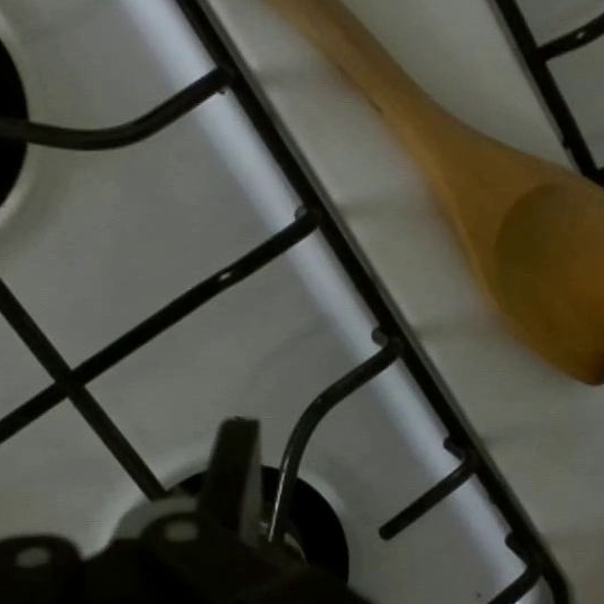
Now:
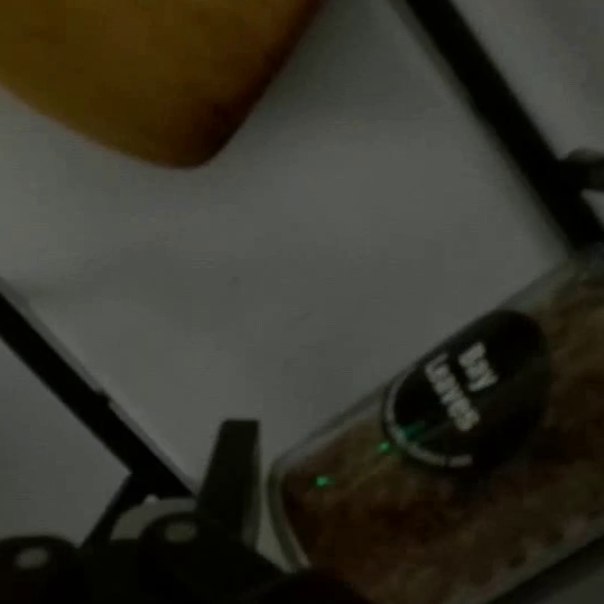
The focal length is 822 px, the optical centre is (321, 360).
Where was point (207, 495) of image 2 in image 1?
on the gripper
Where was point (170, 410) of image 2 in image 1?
[541, 499]
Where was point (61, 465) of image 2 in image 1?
[443, 539]
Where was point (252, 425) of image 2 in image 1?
on the gripper
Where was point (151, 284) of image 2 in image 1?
[546, 435]
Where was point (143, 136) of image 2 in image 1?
[584, 371]
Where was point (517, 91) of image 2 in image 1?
out of view
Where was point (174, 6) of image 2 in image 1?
[601, 321]
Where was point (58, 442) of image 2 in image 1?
[445, 525]
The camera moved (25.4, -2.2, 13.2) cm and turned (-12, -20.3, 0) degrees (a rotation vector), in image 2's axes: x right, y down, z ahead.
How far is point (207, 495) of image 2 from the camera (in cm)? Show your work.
Same point in image 1: it moves with the camera, so can't triangulate
Estimated depth ≈ 12.7 cm
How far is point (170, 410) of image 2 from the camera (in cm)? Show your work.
Same point in image 1: (541, 499)
Lens distortion: small
With the camera's turn undone = (541, 499) rotated by (12, 20.3, 0) degrees = (897, 333)
Disparity in x = 897 - 170 = 727 px
Pixels from centre = 897 - 321 = 576 px
Depth = (focal length · move right - pixels from centre · move ahead) / disparity = (822 · 25.4 - 576 · 13.2) / 727 = (20878.8 - 7603.2) / 727 = 13275.6 / 727 = 18.3 cm
